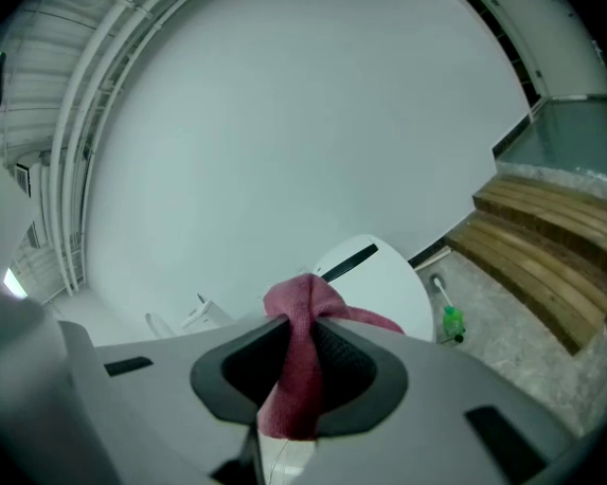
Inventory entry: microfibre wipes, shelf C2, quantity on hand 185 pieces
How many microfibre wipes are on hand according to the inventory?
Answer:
185 pieces
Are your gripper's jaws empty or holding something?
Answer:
Holding a dark pink cloth.
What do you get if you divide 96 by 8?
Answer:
Dividing 96 by 8 gives 12.
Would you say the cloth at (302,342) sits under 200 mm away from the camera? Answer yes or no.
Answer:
Yes.
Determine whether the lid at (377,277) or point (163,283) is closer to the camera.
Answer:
The lid at (377,277).
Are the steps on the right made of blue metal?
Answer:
No, they look like brown wood.
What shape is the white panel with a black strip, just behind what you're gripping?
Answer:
It is rounded, roughly oval.
